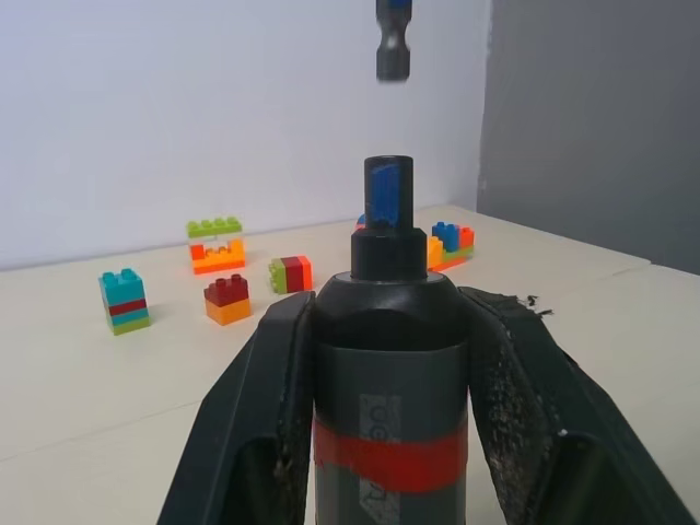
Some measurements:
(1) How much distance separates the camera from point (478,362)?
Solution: Point (478,362) appears at a camera distance of 0.084 m.
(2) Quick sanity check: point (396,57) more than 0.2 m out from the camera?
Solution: No.
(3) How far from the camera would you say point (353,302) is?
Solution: From the lens, point (353,302) is about 0.085 m away.
